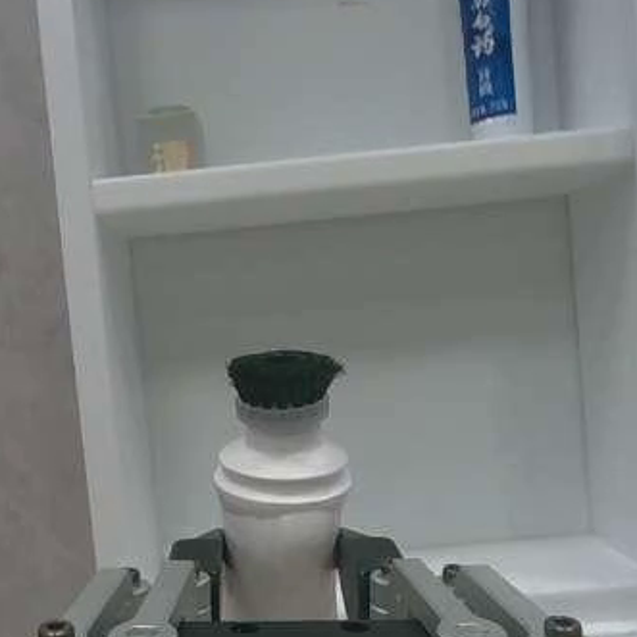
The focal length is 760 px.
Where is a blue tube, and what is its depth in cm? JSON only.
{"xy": [487, 16], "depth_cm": 40.9}
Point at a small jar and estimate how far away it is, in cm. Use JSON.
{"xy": [170, 139], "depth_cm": 39.6}
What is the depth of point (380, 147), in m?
0.45
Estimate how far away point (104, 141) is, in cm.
40.6
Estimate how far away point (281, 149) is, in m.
0.45
